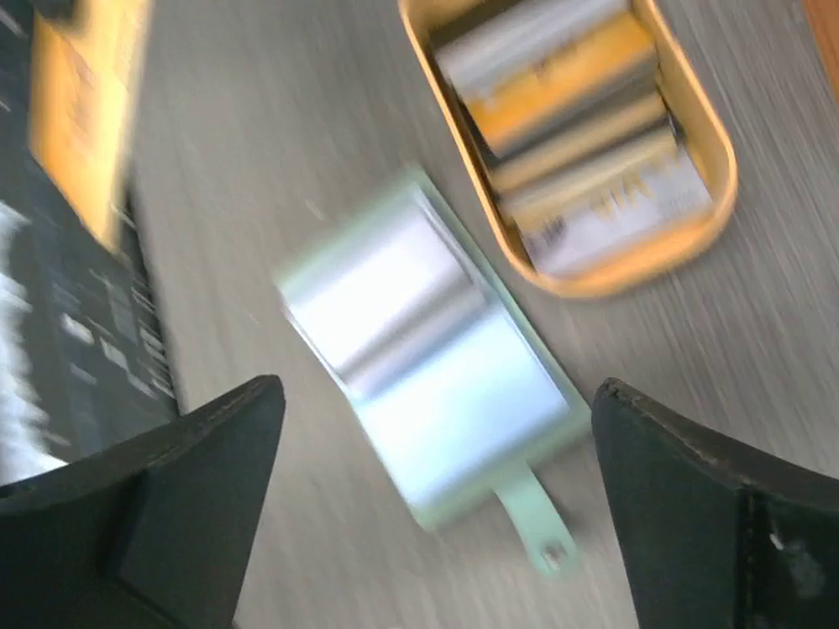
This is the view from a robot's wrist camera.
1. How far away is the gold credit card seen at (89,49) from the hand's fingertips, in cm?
13.2 centimetres in a straight line.
